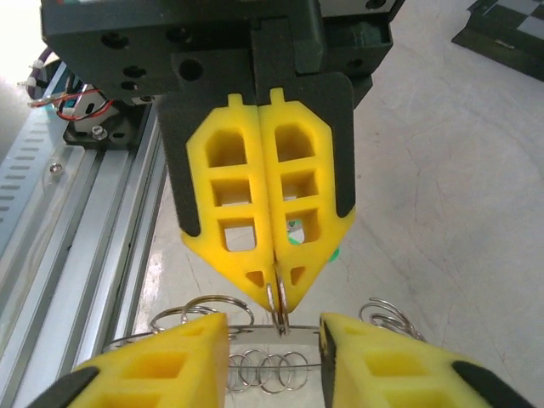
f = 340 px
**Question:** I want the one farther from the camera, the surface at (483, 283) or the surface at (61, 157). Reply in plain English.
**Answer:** My answer is the surface at (61, 157).

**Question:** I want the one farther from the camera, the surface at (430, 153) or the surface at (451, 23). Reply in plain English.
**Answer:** My answer is the surface at (451, 23).

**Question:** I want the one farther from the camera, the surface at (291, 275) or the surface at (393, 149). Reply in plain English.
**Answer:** My answer is the surface at (393, 149).

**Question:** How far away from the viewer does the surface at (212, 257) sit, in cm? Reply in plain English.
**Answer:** Roughly 9.6cm from the viewpoint.

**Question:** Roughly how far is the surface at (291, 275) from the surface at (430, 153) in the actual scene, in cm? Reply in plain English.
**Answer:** Somewhere around 27.9cm.

